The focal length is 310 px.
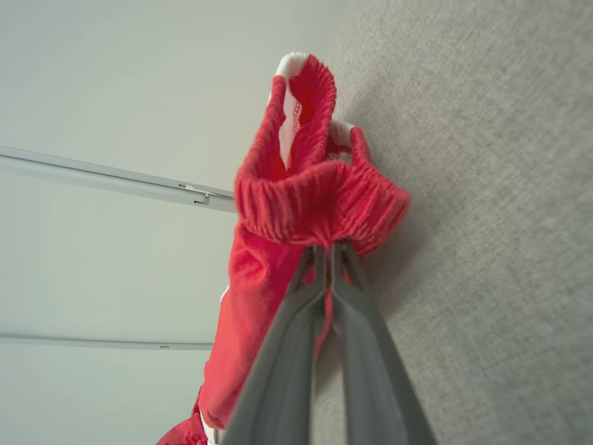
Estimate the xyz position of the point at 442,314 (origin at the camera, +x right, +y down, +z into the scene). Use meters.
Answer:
(0.043, 0.027, 0.085)

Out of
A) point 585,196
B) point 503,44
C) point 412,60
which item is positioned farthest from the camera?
point 412,60

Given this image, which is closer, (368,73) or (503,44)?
(503,44)

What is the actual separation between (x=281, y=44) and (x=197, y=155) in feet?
0.991

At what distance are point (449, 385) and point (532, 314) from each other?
0.032 m

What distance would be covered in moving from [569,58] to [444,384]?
0.088 meters

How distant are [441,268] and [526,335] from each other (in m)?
0.028

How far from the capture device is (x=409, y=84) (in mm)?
113

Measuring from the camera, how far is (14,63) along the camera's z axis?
0.515 metres

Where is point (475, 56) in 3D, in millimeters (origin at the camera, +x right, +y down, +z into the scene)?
(54, -50, 87)

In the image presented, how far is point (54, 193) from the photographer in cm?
70.7

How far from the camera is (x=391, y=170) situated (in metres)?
0.115

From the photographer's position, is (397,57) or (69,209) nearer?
(397,57)

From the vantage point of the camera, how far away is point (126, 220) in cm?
79.6

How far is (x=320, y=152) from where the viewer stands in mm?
120

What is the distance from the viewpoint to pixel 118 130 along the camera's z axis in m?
0.635

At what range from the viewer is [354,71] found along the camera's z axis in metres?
0.159

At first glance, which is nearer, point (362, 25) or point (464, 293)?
point (464, 293)

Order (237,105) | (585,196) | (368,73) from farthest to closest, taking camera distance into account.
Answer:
1. (237,105)
2. (368,73)
3. (585,196)

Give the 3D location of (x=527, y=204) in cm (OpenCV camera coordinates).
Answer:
(5.5, -0.4, 6.8)

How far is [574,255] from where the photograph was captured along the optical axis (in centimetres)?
5.8

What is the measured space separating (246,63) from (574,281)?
0.608 metres

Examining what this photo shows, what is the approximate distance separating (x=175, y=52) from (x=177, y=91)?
0.071 meters
